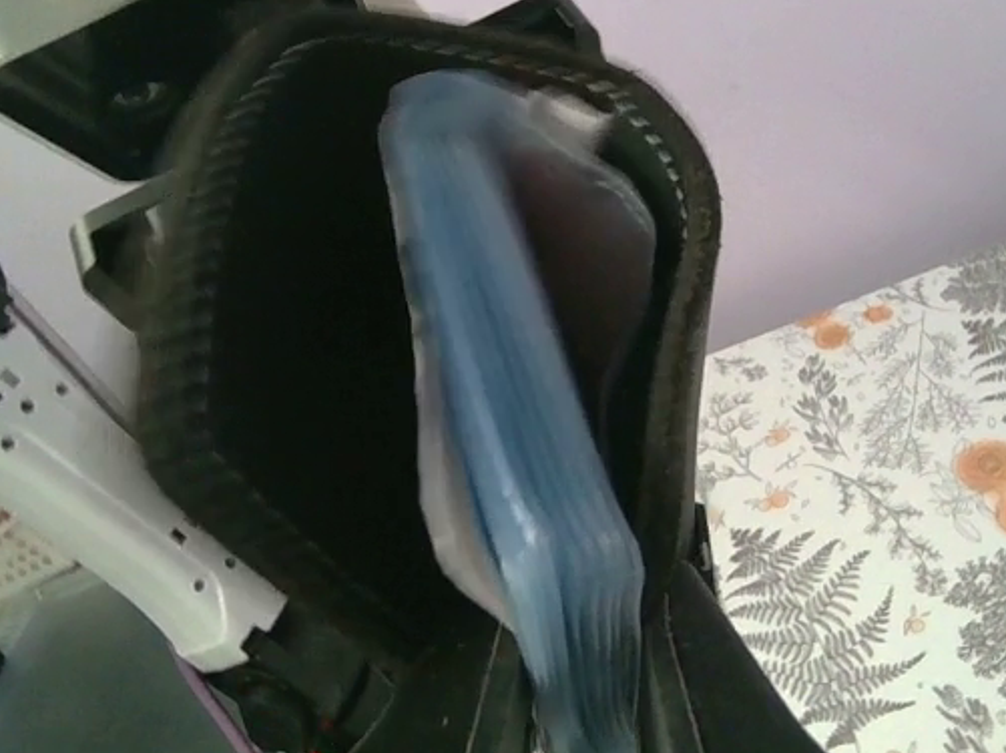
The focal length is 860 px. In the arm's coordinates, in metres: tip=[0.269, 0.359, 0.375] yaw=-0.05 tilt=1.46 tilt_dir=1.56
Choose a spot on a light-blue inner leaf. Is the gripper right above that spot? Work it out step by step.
Light-blue inner leaf: pixel (507, 414)
Where the gripper would land: (595, 607)
Gap right in the picture: about 0.003 m
Gap up in the picture: about -0.002 m
Picture right, in the arm's axes = (cos(yaw), sin(yaw)) = (cos(-0.05), sin(-0.05)) = (0.999, -0.050)
Picture up, in the arm's axes = (-sin(yaw), cos(yaw)) = (0.050, 0.999)
Move = gap right * picture right + gap up * picture up = 0.003 * (0.999, -0.050) + (-0.002) * (0.050, 0.999) = (0.003, -0.002) m
Target = tip + move = (0.269, 0.359) + (0.003, -0.002) = (0.272, 0.357) m
Length of the move = sqrt(0.003^2 + (-0.002)^2) = 0.004 m
Lined up (within 0.02 m)? 0.004 < 0.02, so yes
